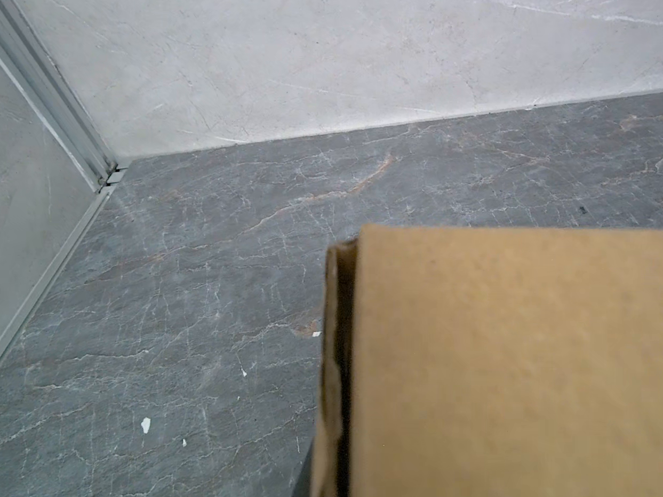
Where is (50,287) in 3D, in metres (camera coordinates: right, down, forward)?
(-0.271, 0.035, 0.363)

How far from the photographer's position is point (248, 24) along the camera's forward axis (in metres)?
0.412

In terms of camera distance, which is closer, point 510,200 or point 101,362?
point 101,362

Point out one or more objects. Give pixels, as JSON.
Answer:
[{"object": "cardboard", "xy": [614, 413]}]

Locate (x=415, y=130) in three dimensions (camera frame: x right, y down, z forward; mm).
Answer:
(103, -134, 431)

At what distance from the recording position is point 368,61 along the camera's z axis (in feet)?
1.420

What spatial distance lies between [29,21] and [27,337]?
33.7cm

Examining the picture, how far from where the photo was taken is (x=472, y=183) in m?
0.356

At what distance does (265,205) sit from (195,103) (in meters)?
0.192

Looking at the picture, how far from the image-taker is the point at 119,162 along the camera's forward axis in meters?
0.534

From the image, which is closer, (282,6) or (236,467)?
(236,467)

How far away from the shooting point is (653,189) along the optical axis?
12.31 inches

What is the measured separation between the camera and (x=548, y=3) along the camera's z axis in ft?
1.256

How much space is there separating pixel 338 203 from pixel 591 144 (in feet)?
0.901

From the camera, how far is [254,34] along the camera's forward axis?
418 millimetres

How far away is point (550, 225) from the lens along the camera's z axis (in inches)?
12.10

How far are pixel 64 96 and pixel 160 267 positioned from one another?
0.279 metres
